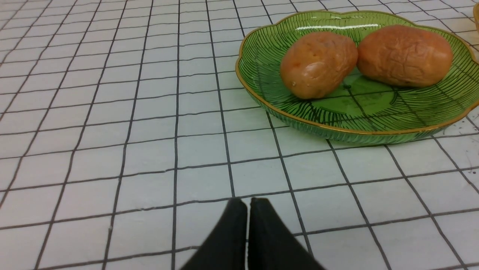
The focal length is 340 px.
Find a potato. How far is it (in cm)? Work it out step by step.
Pixel: (405, 57)
Opposite edges: (399, 86), (409, 26)
Size in the image = √((409 - 399)² + (86 - 26)²) = 61 px
True size ≈ 6.2 cm
Distance from the camera = focal length × true size / size in the image = 340 × 6.2 / 61 = 34.6 cm
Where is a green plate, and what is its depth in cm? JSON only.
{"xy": [405, 113], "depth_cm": 34.1}
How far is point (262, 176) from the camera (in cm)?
29.0
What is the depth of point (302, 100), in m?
0.364
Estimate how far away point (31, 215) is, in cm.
27.0
